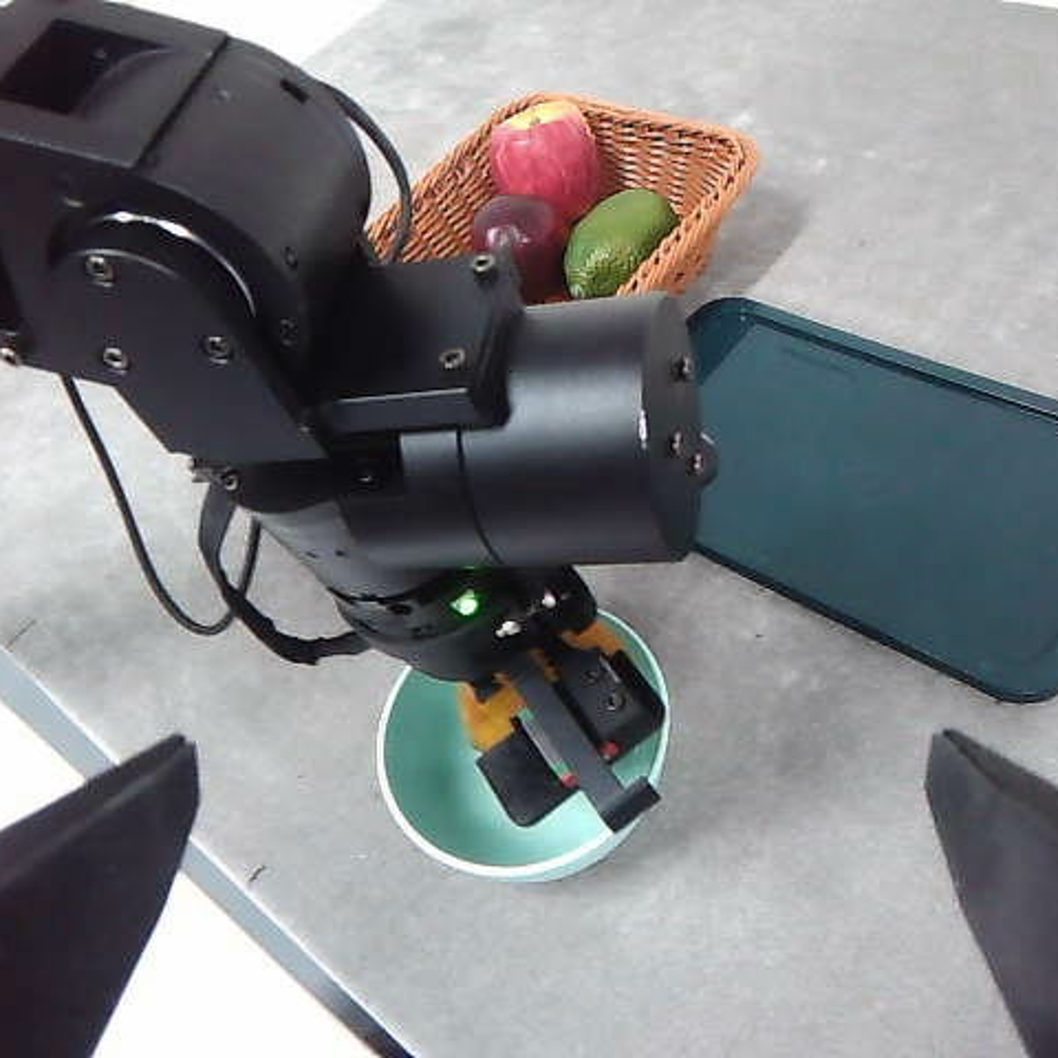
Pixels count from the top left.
Which side should I shove the dark tray @ (964, 516) from, left or right, so it slides out of the frame across the more distant side edge?
=> Right
From which side should air be blown at the dark tray @ (964, 516) to move it away from the photo's middle, left or right?
=> Left
